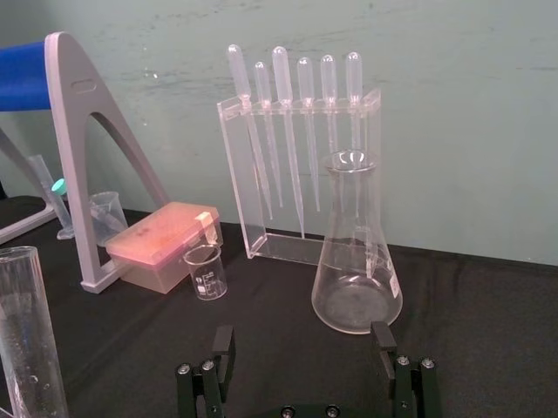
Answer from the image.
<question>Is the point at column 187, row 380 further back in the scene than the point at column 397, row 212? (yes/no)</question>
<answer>no</answer>
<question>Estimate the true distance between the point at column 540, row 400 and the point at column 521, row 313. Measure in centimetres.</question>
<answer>8.4 cm</answer>
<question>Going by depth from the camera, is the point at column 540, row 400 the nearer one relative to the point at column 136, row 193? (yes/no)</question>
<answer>yes</answer>
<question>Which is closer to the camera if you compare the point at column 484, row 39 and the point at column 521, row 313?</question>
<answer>the point at column 521, row 313</answer>
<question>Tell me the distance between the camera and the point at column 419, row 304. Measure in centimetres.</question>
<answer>32.7 cm</answer>
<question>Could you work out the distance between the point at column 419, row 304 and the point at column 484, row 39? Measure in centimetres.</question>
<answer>39.9 cm</answer>
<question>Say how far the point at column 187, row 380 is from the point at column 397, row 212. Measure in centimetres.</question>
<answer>59.7 cm</answer>
